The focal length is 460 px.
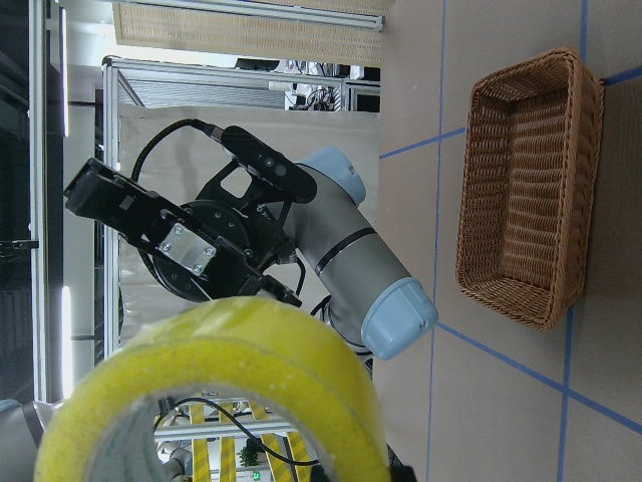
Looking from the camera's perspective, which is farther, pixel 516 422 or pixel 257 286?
pixel 516 422

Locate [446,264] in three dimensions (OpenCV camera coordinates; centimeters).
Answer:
(26.1, 5.2, 96.3)

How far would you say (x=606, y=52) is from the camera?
0.56 m

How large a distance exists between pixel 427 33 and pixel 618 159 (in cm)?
64.1

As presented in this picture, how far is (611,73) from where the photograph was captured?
55.4 centimetres

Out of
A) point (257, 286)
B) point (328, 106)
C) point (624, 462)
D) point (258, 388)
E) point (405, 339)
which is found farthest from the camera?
point (328, 106)

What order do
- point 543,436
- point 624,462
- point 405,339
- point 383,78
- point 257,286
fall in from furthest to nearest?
point 383,78 > point 543,436 > point 624,462 > point 405,339 > point 257,286

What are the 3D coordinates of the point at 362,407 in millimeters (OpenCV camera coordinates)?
(11, 44, 121)

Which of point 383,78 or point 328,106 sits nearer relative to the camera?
point 383,78

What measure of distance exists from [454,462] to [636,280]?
0.58m

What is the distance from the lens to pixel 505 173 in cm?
73.7

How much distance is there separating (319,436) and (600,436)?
60.8cm

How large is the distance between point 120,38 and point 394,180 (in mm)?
1159

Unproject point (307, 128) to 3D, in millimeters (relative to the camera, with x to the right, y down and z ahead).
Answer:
(-57, -460, 1911)

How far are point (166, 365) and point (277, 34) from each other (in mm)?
1846

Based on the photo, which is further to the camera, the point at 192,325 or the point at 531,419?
the point at 531,419

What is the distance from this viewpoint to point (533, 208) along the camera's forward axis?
2.218ft

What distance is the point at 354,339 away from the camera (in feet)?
1.46

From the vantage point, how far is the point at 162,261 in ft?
1.04

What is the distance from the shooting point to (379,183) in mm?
1380

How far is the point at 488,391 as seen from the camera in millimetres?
813

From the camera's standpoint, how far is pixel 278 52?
1826 millimetres

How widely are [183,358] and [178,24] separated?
5.956 feet
